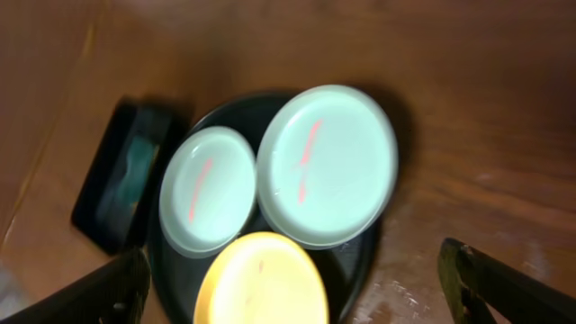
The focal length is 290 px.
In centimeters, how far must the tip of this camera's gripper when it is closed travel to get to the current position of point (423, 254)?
25.6

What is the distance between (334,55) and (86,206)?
0.546m

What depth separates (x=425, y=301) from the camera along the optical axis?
0.286 m

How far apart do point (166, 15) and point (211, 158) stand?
0.414m

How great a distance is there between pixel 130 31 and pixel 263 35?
1.427 feet

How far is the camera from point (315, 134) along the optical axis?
14.40 inches

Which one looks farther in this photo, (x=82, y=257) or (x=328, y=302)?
(x=82, y=257)

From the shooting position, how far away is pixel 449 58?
1.104 ft

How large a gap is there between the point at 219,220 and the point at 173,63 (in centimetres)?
36.1

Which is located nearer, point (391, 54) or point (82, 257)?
point (391, 54)

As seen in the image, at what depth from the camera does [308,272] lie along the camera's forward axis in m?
0.332

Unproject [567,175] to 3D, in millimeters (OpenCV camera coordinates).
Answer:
(254, 13, 260)

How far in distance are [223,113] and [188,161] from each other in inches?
3.85

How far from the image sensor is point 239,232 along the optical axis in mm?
394

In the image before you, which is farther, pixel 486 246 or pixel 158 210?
pixel 158 210

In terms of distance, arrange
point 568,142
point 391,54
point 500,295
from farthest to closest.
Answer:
point 391,54 → point 568,142 → point 500,295

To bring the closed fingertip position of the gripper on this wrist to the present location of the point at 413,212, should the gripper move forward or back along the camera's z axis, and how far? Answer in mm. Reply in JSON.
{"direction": "forward", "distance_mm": 218}

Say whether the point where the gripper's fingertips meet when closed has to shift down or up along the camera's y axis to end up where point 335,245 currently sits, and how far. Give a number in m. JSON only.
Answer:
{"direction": "down", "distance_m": 0.056}

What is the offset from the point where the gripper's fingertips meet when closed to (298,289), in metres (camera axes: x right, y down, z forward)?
(0.015, 0.115, 0.245)

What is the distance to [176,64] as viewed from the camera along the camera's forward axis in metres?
0.593

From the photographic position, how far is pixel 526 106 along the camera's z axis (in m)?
0.289

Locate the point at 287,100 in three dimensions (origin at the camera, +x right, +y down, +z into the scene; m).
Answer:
(0.003, -0.086, 0.414)

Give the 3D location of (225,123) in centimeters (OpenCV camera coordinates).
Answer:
(-9.6, -6.0, 46.9)

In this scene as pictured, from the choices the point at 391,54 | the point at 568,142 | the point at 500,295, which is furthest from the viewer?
the point at 391,54

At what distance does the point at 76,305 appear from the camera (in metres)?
0.065

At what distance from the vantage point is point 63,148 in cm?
73.9

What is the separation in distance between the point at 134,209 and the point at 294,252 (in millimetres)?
303
